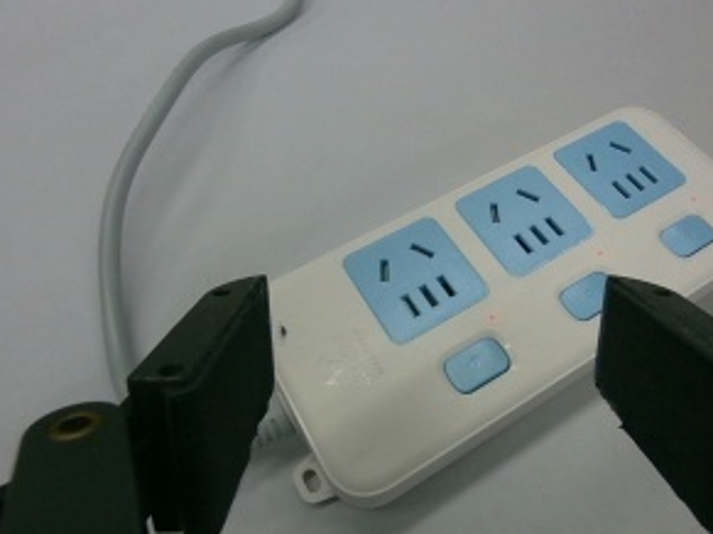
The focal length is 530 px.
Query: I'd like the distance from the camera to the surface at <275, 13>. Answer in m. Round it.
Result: about 0.27 meters
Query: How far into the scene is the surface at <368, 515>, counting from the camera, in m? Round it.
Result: about 0.16 meters
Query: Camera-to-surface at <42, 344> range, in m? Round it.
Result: about 0.19 meters
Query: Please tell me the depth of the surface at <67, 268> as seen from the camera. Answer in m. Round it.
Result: about 0.21 meters
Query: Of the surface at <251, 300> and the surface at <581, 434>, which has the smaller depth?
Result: the surface at <251, 300>
